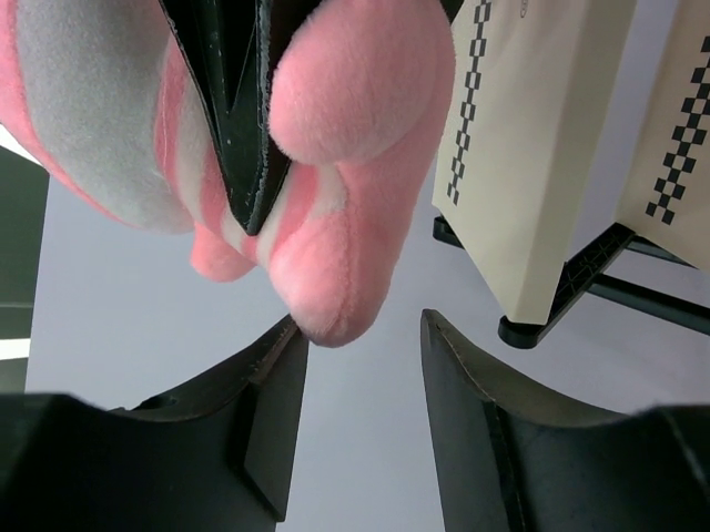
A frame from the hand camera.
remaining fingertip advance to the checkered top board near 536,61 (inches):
6
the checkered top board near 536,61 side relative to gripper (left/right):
right
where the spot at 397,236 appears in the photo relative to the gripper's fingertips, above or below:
above
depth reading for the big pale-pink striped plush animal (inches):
5
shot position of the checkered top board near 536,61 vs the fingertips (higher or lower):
higher
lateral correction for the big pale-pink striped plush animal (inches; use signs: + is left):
3
